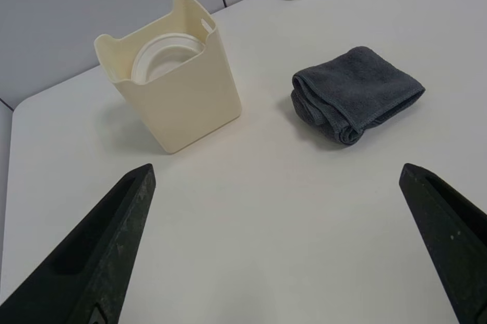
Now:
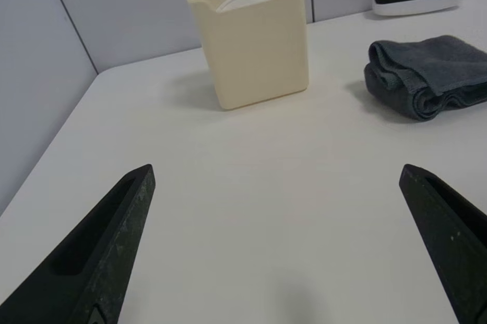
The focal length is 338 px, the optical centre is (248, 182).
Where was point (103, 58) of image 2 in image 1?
[9, 90]
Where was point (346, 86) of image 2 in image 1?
[277, 105]
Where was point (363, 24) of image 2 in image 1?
[274, 7]
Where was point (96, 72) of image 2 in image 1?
[9, 108]
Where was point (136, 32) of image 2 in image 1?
[38, 56]
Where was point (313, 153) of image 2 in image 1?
[264, 197]
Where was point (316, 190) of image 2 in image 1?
[275, 241]
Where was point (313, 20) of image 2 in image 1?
[224, 5]
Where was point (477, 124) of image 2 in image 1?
[392, 143]
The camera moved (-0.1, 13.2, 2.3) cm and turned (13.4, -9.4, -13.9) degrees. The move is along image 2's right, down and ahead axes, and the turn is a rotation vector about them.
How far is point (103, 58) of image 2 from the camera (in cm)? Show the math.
Match in image 1: (9, 90)
Lens distortion: small
Without the rotation = (9, 90) rotated by (-13.4, 9.4, 13.9) degrees = (108, 134)
Disparity in y = 134 - 58 = 76 px
Pixels from centre = 134 - 182 = -48 px
Depth = (focal length · move down - pixels from centre · move ahead) / disparity = (338 · 13.2 - (-48) · 2.3) / 76 = (4461.6 - (-110.4)) / 76 = 4572 / 76 = 60.2 cm
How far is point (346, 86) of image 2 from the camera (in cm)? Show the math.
Match in image 1: (277, 105)
Lens distortion: small
Without the rotation = (277, 105) rotated by (-13.4, 9.4, 13.9) degrees = (341, 200)
Disparity in y = 200 - 86 = 114 px
Pixels from centre = 200 - 182 = 18 px
Depth = (focal length · move down - pixels from centre · move ahead) / disparity = (338 · 13.2 - 18 · 2.3) / 114 = (4461.6 - 41.4) / 114 = 4420.2 / 114 = 38.8 cm
